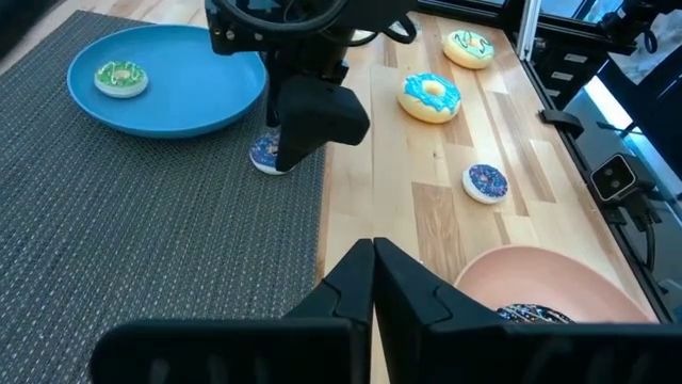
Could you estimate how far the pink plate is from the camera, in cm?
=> 32.3 cm
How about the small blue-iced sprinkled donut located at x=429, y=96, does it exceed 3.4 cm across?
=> Yes
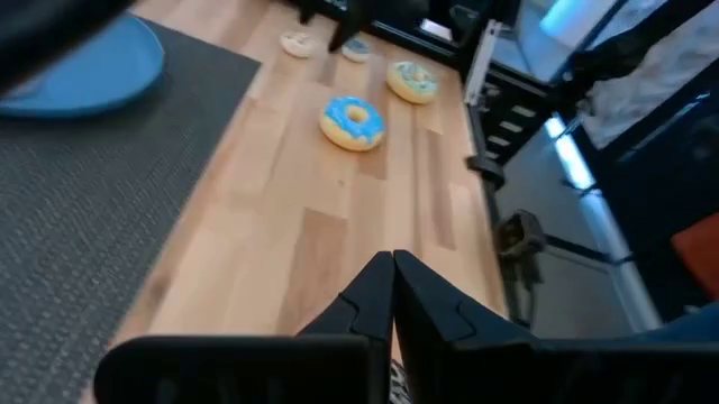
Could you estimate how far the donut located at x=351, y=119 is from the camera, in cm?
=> 46.3 cm
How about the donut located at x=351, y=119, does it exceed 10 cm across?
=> No
